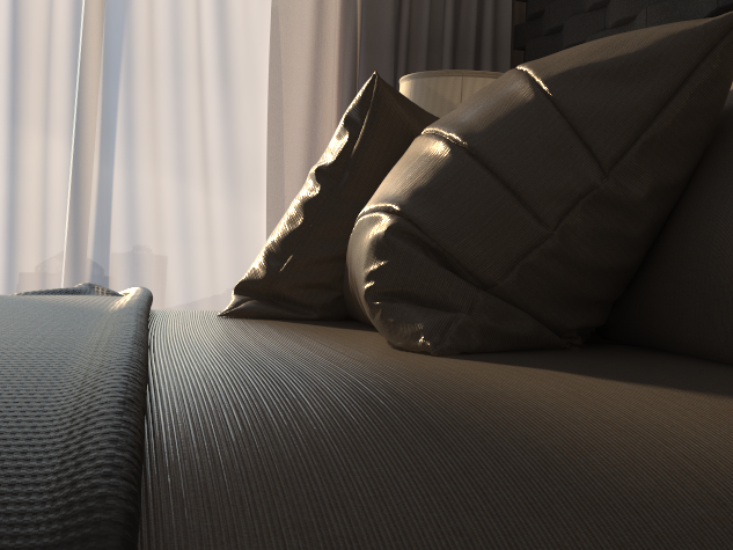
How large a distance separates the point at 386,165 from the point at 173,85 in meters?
2.37

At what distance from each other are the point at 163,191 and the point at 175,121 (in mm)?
257

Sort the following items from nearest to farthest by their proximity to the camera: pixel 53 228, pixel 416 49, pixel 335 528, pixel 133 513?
pixel 133 513
pixel 335 528
pixel 53 228
pixel 416 49

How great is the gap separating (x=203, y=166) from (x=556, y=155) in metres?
2.75

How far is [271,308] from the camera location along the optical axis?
1627 millimetres

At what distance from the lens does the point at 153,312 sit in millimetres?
1726

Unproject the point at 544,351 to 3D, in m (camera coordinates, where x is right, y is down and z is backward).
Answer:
(0.21, 0.09, -1.17)

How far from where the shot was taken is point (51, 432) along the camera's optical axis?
1.88 feet

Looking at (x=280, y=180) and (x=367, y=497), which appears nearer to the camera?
(x=367, y=497)

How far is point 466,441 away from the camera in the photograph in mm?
655

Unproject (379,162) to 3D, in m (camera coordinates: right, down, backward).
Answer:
(0.02, -0.17, -1.52)

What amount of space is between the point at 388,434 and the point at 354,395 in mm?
102

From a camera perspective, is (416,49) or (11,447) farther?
(416,49)

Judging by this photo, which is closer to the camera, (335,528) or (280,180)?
(335,528)

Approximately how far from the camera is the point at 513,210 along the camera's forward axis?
3.70 ft

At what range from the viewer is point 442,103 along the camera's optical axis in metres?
2.69

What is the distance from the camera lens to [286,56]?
3.81 metres

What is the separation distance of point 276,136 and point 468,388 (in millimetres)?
3105

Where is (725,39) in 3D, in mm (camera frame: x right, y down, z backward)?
(394, -258, -1070)

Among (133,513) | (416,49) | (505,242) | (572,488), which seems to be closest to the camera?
(133,513)

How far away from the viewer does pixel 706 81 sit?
1.09m

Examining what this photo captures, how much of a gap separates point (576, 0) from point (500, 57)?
0.66m

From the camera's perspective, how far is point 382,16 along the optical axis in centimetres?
390
